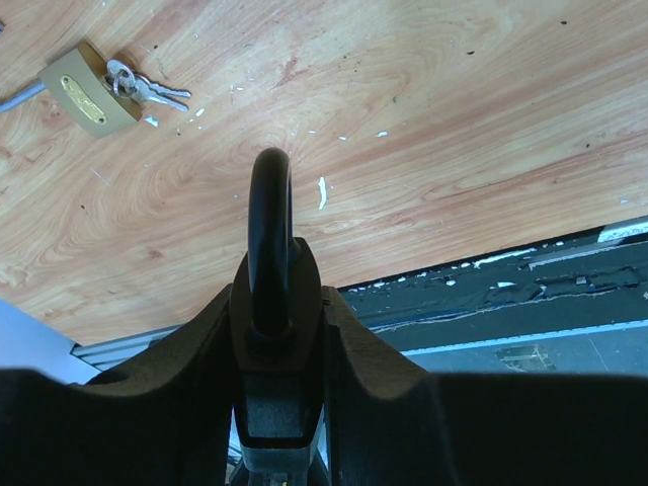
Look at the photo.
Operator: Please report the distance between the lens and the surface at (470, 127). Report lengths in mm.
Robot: 272
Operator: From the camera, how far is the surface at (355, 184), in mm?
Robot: 323
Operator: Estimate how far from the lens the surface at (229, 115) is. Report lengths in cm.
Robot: 29.5
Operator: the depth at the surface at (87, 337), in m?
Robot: 0.655
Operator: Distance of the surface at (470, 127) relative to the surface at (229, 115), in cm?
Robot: 15.7
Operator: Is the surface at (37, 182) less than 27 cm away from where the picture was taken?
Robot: no
